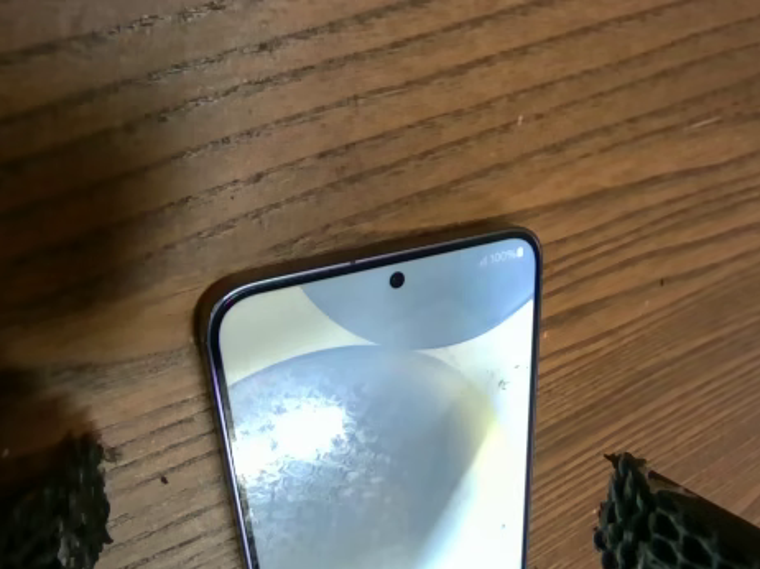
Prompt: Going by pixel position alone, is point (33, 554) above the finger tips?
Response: Nope.

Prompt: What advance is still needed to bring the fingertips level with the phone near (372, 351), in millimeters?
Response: Around 22 mm.

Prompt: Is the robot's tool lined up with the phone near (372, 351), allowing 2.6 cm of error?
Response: Yep.

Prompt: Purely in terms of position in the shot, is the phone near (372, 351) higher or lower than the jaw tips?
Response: Higher.

